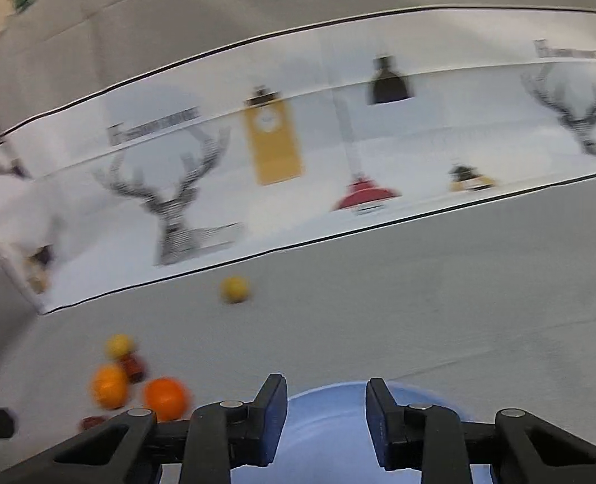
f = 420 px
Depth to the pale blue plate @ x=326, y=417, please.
The pale blue plate @ x=326, y=417 is at a depth of 10.8 inches.
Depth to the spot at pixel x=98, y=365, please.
The spot at pixel x=98, y=365 is at a depth of 15.2 inches.
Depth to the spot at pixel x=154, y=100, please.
The spot at pixel x=154, y=100 is at a depth of 21.2 inches.
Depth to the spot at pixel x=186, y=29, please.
The spot at pixel x=186, y=29 is at a depth of 20.0 inches.
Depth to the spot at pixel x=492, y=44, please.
The spot at pixel x=492, y=44 is at a depth of 19.4 inches.
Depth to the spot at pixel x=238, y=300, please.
The spot at pixel x=238, y=300 is at a depth of 16.4 inches.
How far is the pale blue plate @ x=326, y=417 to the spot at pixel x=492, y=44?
The distance from the pale blue plate @ x=326, y=417 to the spot at pixel x=492, y=44 is 20.6 inches.
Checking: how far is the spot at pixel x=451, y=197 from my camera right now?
The spot at pixel x=451, y=197 appears at a camera distance of 19.1 inches.
